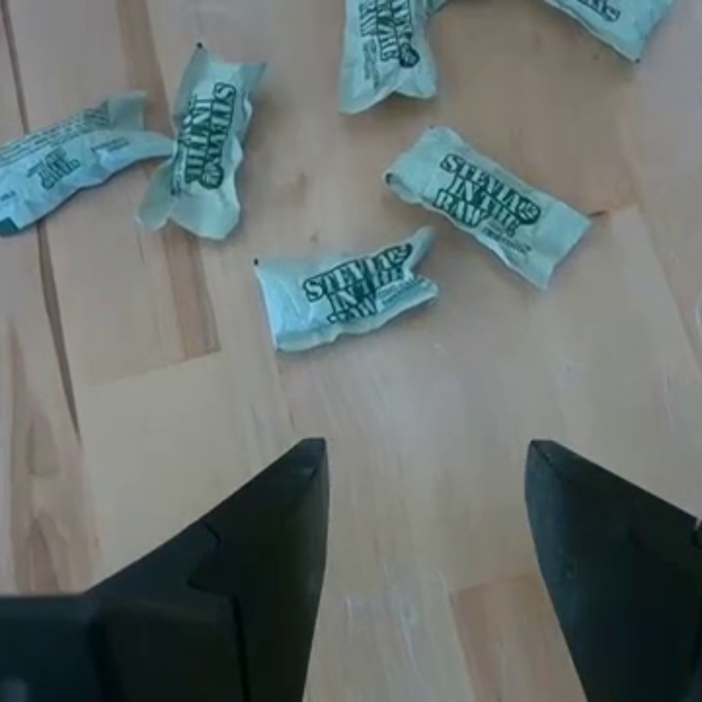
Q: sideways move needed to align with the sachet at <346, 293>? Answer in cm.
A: Left: 1.7 cm
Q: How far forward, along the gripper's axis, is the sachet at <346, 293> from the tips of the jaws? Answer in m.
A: 0.072 m
